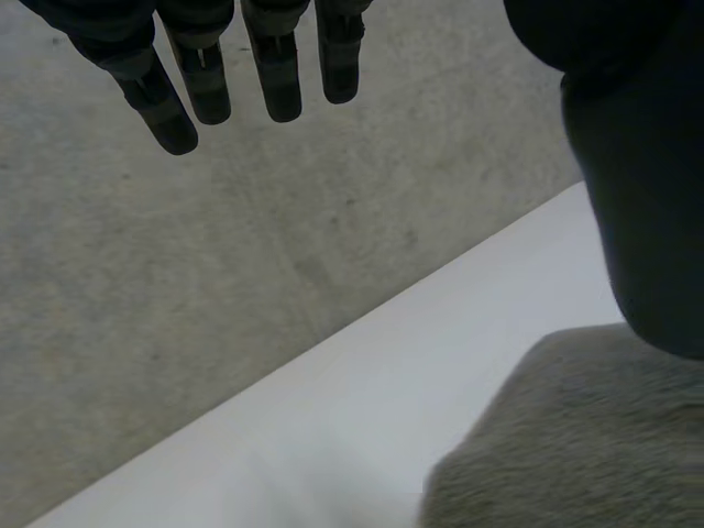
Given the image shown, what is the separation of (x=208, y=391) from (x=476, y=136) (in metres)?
0.616

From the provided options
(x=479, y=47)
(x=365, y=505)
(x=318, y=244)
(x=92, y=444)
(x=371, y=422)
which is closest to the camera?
(x=365, y=505)

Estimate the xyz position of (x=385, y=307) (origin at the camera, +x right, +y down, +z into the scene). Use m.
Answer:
(0.050, 0.062, 0.669)

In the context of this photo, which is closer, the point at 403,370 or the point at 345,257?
the point at 403,370

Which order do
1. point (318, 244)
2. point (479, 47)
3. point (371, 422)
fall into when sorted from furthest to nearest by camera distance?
1. point (479, 47)
2. point (318, 244)
3. point (371, 422)

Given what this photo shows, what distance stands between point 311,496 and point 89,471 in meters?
0.330

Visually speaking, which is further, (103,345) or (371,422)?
(103,345)

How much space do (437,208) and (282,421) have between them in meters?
0.441

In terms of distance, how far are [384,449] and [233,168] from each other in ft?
1.351

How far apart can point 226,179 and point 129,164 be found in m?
0.119

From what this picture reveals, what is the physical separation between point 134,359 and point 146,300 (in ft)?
0.243

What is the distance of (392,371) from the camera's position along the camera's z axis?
0.490m

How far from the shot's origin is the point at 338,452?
1.290 ft

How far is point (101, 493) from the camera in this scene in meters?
0.485

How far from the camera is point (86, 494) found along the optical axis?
1.628 feet

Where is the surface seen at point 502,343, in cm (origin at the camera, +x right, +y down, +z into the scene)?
(15.9, 8.1, 46.1)

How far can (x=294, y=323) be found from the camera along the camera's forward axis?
63.0cm

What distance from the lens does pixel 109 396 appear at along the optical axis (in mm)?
525

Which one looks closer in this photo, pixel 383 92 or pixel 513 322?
pixel 513 322

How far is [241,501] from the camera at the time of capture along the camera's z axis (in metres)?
0.382

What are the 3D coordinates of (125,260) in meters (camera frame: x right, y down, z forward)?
(-0.282, -0.009, 0.534)

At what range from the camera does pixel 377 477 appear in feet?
1.140

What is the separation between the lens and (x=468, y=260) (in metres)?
0.724
